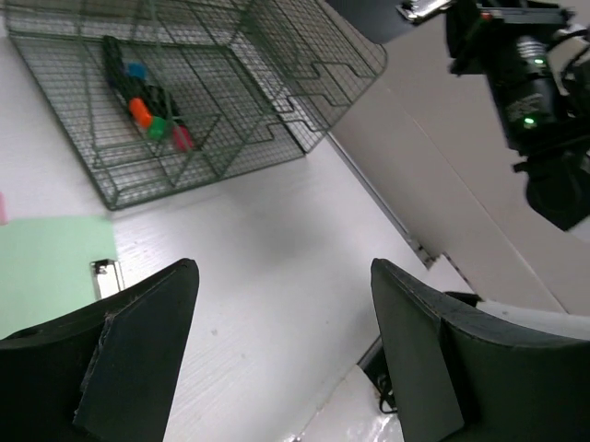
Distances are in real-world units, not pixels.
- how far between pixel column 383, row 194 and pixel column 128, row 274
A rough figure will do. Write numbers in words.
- Twenty-three inches
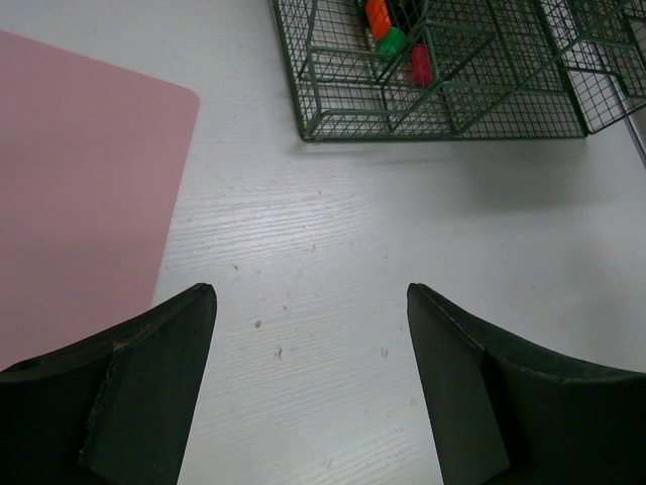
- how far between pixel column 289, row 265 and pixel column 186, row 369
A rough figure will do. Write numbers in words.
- Eight inches
